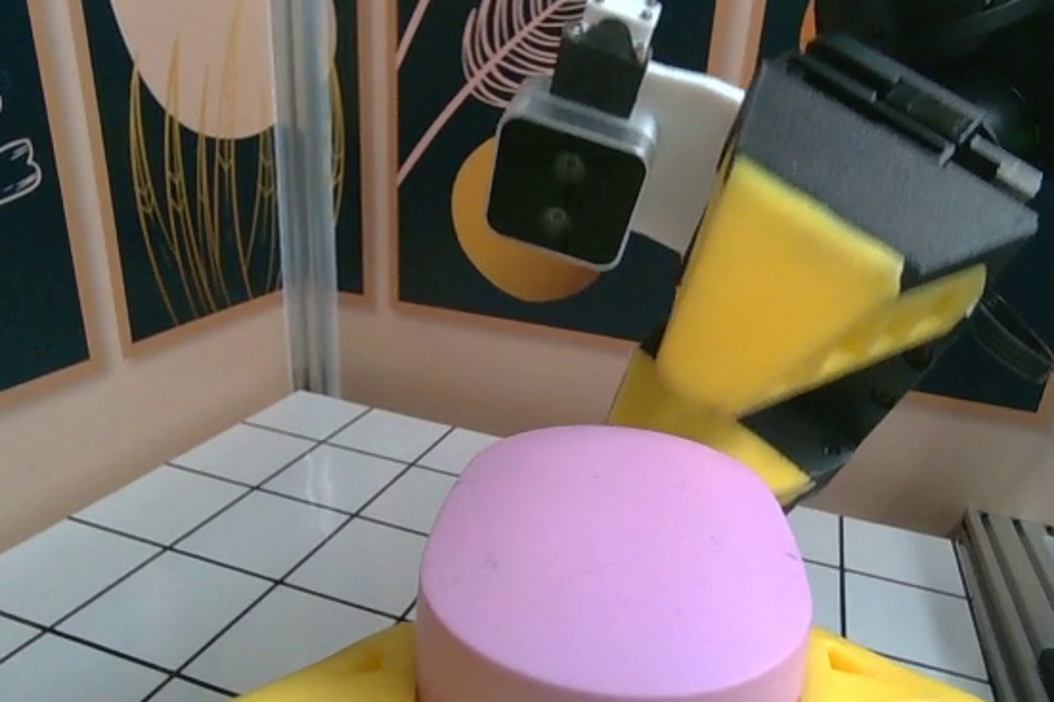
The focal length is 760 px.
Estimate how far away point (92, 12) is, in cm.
55.9
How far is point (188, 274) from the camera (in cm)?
69.7
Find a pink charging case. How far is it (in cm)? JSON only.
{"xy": [614, 609], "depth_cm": 6.6}
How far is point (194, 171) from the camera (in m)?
0.680
